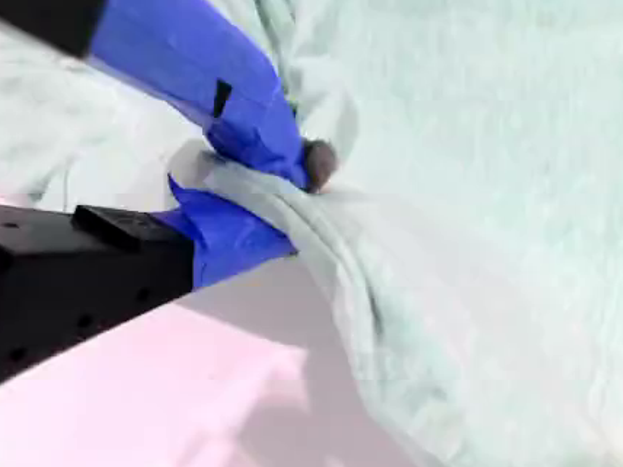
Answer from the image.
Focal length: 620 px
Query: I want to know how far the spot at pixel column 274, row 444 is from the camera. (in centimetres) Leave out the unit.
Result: 18.9
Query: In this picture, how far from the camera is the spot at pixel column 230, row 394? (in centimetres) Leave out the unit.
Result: 20.2
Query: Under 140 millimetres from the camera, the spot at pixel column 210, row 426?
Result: No
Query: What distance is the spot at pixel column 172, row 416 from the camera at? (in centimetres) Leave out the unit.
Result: 21.3
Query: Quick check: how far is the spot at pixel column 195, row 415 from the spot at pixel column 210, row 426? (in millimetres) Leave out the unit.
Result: 7
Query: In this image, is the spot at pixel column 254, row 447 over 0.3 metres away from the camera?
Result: No
